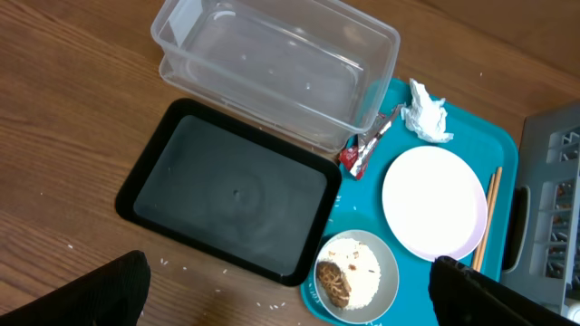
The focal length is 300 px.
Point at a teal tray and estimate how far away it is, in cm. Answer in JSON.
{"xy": [482, 144], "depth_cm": 53.7}
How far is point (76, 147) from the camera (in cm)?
40.8
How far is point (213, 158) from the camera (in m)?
0.438
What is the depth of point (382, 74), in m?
0.424
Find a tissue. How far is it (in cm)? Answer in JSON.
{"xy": [423, 116], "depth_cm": 48.6}
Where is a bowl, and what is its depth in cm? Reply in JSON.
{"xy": [383, 302], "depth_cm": 41.0}
